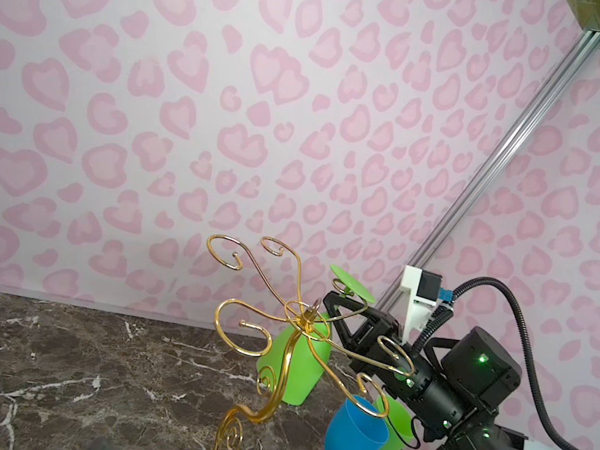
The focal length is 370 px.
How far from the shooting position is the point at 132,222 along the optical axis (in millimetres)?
668

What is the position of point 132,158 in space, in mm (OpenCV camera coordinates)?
(-277, -100, 619)

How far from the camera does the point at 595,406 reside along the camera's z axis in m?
0.703

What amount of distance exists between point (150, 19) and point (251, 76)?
0.552 feet

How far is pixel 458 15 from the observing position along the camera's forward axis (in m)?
0.754

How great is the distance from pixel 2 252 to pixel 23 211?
0.080m

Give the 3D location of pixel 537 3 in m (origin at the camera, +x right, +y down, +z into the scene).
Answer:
(0.490, -0.425, 0.811)

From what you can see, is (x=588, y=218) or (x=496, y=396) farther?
(x=588, y=218)

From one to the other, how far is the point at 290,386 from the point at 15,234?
49.6cm

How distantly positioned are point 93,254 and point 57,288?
8.9 cm

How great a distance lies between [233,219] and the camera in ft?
2.482

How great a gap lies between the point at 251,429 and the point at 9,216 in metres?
0.520

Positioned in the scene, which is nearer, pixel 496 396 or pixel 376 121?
pixel 496 396

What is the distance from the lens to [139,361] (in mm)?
635

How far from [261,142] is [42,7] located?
1.171ft

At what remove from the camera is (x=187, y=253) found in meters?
0.747

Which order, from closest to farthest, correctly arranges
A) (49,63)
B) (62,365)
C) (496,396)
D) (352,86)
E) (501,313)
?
(496,396) < (49,63) < (62,365) < (352,86) < (501,313)

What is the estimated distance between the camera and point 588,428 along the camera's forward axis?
70.2cm

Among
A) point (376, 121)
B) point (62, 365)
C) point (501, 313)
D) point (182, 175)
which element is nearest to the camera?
point (62, 365)

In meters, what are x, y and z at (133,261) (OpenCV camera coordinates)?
(-0.318, 0.067, 0.705)

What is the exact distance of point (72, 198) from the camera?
0.608 meters

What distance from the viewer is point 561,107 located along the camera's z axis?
909 mm

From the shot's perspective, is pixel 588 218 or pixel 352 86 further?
pixel 588 218
